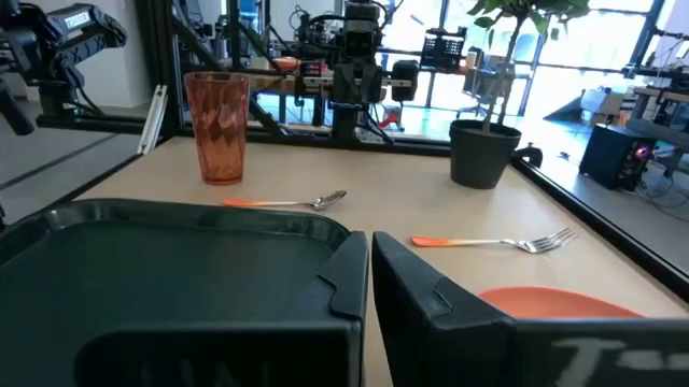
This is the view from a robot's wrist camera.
left or right of the jaws: the tray at (137, 277)
Answer:
The tray at (137, 277)? left.
Relative to where the hand is now, is the cup at (216, 89) left or right?
Answer:
Looks like left.
Which way, up or down in its own camera frame, should the end effector shift to point directly at the cup at (216, 89)?
Answer:
Needs to go up.
fingertips—the spoon distance?
Answer:
It's 0.394 m.
Which way, and how far, should the hand shift sideways to be centered on the fork?
Answer:
It's 0.236 m to the right.
If the end effector travels 0.2 m straight along where it's pointed, does it stop short of the fork?
Answer:
yes
